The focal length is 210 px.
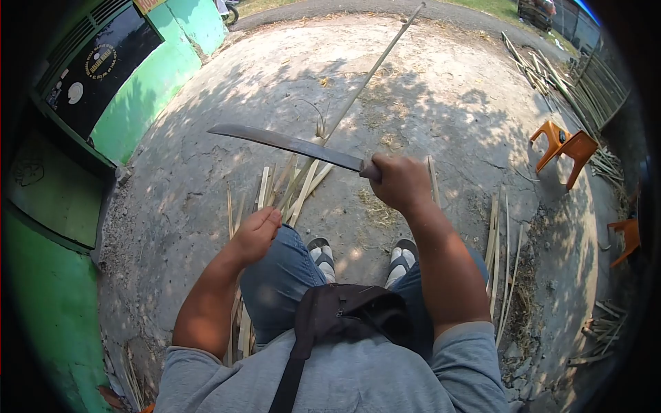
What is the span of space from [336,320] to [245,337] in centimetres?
59.8

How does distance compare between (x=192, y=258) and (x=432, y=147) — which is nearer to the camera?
(x=192, y=258)

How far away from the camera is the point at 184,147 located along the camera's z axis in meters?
1.091

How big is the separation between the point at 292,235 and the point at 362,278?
0.409 meters

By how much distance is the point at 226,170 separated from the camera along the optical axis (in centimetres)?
98.7

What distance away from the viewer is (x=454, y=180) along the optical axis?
0.840m

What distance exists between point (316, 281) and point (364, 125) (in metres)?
0.829

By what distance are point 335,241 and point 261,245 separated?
52.3 cm

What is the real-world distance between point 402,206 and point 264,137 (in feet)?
0.841

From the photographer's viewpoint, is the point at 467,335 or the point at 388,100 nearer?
the point at 467,335

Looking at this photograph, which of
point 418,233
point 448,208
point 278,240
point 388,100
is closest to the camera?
point 418,233

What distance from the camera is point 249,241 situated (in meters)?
0.300

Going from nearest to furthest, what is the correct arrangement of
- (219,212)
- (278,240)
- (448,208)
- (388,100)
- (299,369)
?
(299,369), (278,240), (448,208), (219,212), (388,100)

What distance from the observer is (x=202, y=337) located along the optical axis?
23.2 cm

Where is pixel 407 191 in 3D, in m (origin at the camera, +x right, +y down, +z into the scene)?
(0.119, -0.031, 0.317)

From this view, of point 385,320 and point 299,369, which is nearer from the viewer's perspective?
point 299,369

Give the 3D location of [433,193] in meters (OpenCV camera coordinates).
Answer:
(0.431, -0.071, 0.827)

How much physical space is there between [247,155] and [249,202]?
0.294 metres

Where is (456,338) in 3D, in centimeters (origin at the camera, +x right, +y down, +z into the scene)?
(18.3, 18.6, 22.8)

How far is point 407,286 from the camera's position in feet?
1.344

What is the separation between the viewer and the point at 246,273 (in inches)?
15.96

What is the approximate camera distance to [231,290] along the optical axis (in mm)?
302

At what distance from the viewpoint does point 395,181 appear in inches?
12.86
